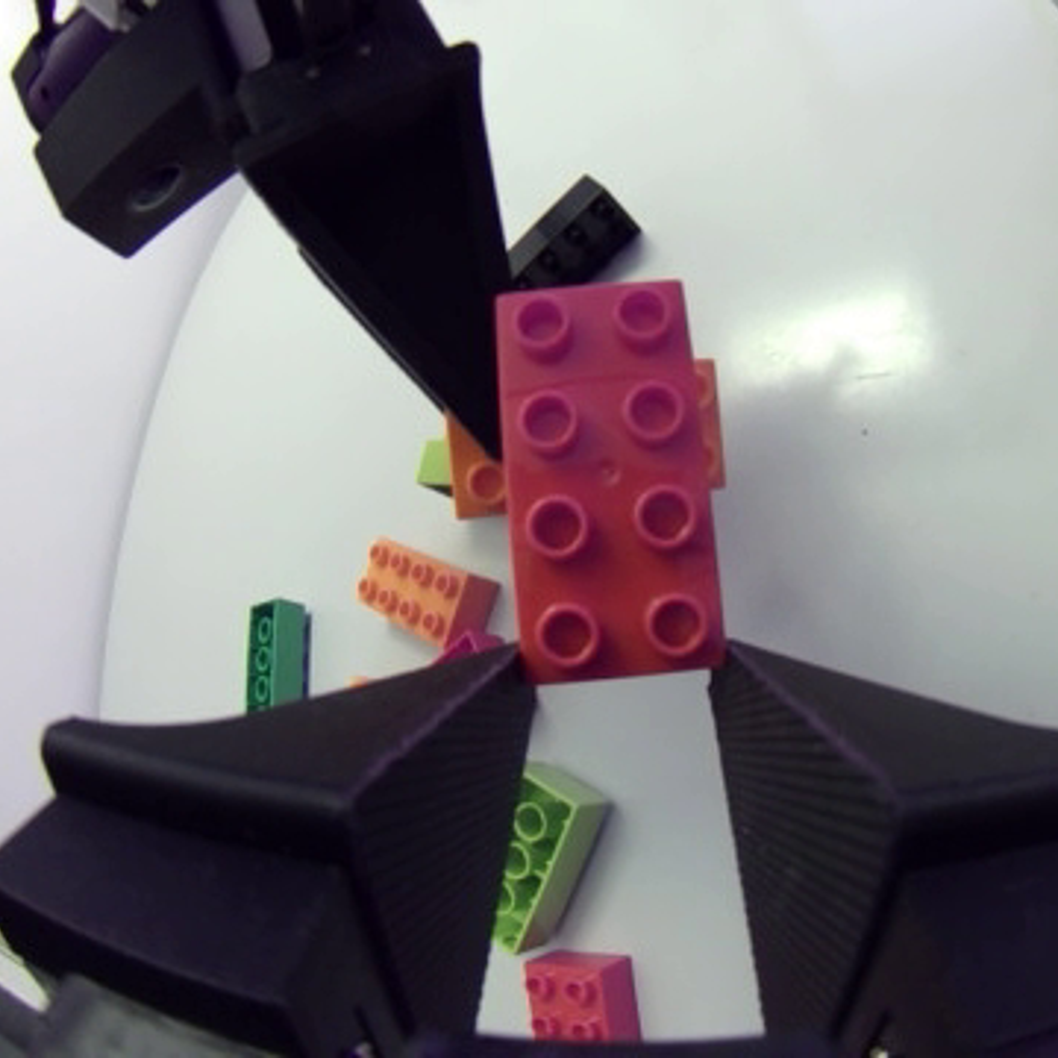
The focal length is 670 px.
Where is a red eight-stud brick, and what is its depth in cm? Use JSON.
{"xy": [603, 483], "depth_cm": 10.3}
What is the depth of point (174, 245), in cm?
69.9
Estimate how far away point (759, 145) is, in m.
0.267
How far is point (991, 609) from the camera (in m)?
0.164
